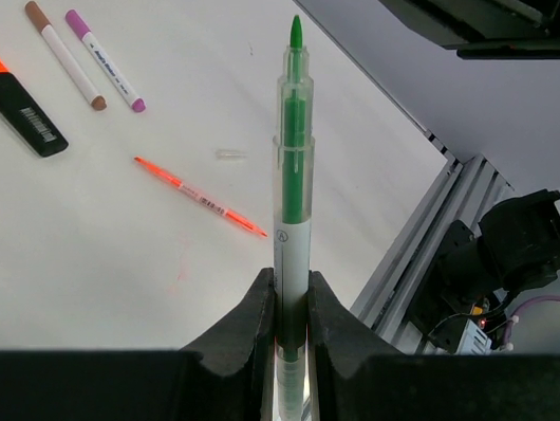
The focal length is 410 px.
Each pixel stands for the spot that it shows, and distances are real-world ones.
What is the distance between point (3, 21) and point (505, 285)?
21.31 inches

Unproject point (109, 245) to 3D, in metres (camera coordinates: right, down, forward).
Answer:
(-0.133, 0.028, 0.325)

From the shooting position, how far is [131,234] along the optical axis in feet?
1.11

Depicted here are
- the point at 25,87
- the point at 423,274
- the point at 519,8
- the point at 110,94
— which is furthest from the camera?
the point at 423,274

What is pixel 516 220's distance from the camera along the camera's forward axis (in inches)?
15.18

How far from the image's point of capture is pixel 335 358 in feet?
0.23

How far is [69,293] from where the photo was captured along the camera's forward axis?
11.58 inches

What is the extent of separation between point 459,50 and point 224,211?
0.27 meters

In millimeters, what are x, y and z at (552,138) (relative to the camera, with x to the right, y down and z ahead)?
(433, -116, 634)

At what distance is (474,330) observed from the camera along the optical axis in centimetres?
47.2

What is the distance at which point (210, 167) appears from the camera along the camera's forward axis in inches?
16.22

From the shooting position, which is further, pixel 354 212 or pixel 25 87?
pixel 354 212

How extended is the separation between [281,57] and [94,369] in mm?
574

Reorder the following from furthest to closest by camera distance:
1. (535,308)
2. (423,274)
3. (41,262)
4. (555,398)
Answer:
(535,308)
(423,274)
(41,262)
(555,398)

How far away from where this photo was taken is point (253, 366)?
7.0 centimetres

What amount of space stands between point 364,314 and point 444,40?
0.32 m

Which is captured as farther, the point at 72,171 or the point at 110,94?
the point at 110,94

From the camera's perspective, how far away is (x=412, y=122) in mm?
718

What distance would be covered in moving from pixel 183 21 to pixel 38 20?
6.35 inches

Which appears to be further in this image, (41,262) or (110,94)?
(110,94)

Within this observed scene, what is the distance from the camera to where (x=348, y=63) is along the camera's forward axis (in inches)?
25.46

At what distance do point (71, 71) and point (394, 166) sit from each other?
1.309 feet

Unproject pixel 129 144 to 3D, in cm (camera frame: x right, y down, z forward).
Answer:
(-13.6, -5.9, 38.2)
